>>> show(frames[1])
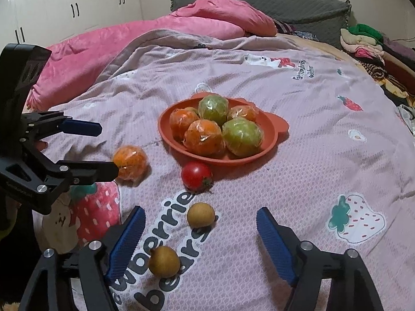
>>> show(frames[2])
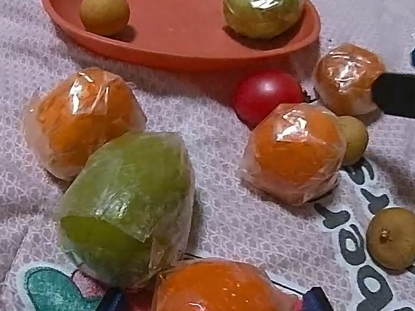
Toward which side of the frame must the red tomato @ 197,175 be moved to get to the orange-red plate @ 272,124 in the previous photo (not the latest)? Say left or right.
Right.
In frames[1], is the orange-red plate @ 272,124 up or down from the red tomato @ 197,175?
Up.
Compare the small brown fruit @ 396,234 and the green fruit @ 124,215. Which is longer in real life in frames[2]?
The green fruit.
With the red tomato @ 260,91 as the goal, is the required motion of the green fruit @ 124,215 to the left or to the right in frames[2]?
Right.
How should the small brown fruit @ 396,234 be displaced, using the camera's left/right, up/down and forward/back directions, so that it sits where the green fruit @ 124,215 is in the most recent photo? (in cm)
Left: 9.9 cm, up: 0.9 cm, back: 3.9 cm.
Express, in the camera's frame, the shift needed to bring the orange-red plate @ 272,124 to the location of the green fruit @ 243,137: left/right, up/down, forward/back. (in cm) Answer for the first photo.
Left: 4.6 cm, down: 2.3 cm, back: 3.0 cm.
